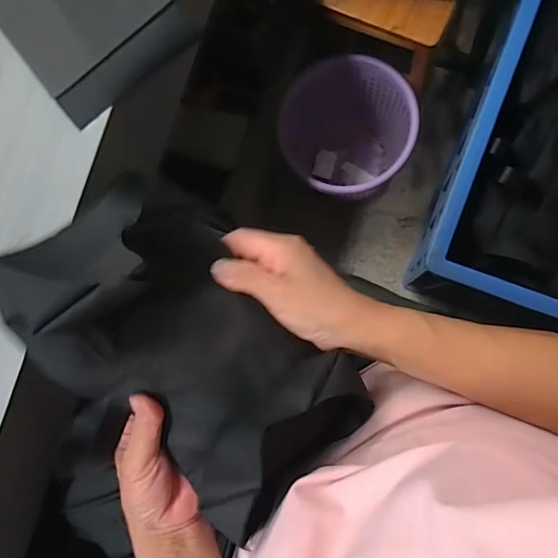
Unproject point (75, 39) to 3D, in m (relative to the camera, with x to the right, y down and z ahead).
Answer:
(-0.201, -0.240, 0.458)

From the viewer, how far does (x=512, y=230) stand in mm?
640

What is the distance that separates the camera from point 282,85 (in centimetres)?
92.4

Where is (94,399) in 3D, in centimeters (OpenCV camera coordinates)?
(-12.3, 8.0, 31.8)

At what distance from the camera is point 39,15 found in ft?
1.51

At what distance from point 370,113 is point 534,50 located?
443 mm

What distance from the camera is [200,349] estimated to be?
0.33 m

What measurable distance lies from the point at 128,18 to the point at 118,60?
4.9 centimetres

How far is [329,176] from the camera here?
44.37 inches

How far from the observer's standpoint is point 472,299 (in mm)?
1009

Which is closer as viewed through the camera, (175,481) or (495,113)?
(175,481)

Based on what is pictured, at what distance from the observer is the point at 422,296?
106.6cm

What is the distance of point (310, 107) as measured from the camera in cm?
104.2

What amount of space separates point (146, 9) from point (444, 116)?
2.867ft

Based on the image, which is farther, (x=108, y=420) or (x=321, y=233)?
(x=321, y=233)

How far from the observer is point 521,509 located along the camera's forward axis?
183 mm

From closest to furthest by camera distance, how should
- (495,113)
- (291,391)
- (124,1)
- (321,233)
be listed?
(291,391) < (124,1) < (495,113) < (321,233)

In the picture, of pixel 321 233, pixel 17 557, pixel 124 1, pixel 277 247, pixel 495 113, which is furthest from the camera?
pixel 321 233

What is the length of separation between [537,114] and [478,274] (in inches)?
11.02

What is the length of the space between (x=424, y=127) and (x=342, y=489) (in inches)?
39.80

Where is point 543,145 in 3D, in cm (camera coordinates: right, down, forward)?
(38.3, -19.4, 62.4)

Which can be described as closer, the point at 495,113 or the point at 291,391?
the point at 291,391

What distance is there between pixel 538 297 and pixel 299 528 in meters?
0.45
